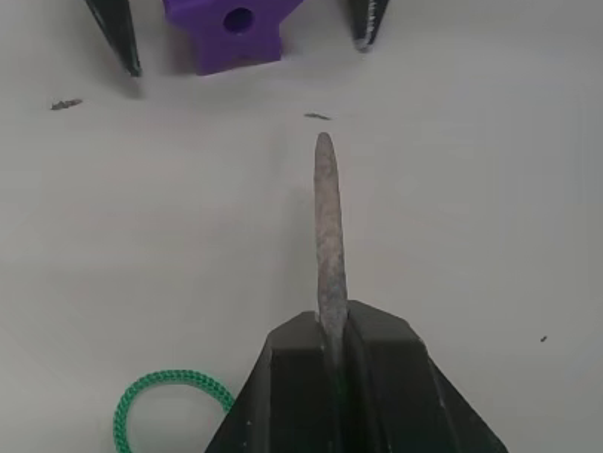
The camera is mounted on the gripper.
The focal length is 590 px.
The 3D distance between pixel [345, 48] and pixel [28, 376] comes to 0.115 m.
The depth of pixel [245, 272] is 0.125 m.
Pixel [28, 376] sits 0.113 m from the camera.
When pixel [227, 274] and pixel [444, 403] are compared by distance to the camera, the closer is pixel [444, 403].
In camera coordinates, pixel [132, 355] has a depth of 0.115 m.
